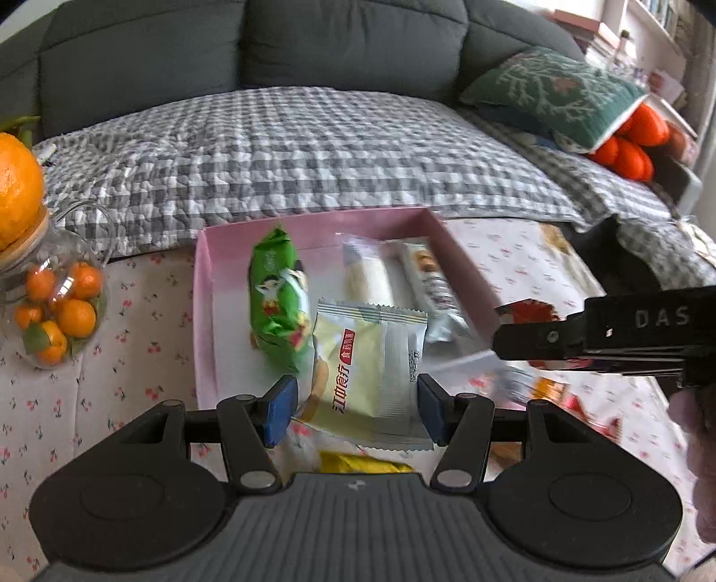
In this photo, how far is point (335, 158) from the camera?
37.8 centimetres

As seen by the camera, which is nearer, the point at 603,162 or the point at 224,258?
the point at 224,258

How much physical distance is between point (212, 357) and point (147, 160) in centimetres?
27.8

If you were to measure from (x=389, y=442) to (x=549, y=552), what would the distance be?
0.097 metres

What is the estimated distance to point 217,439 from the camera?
0.298 feet

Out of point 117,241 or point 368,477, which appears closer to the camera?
point 368,477

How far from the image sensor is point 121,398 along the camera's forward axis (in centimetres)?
22.4

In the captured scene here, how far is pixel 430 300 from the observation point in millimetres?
291

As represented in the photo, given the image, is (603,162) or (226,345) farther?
(603,162)

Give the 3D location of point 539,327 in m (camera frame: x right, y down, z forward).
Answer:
(0.082, 0.010, 0.133)

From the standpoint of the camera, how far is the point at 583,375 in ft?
0.936

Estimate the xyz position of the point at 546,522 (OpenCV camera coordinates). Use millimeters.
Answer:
(34, 38, 42)

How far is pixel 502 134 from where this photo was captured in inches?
26.77

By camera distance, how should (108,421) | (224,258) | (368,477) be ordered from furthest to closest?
(224,258) → (108,421) → (368,477)

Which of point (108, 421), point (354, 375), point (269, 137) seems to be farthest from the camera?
point (269, 137)

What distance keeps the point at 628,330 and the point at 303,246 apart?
31.3 cm

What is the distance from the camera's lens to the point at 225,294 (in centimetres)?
30.4

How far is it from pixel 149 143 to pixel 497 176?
0.521 m

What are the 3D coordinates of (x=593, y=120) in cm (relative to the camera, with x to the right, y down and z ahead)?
(50.6, -39.1, 49.1)

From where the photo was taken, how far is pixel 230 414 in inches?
3.49

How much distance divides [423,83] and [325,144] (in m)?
0.524

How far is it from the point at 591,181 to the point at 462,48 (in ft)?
1.776

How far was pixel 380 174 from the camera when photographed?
0.382 m
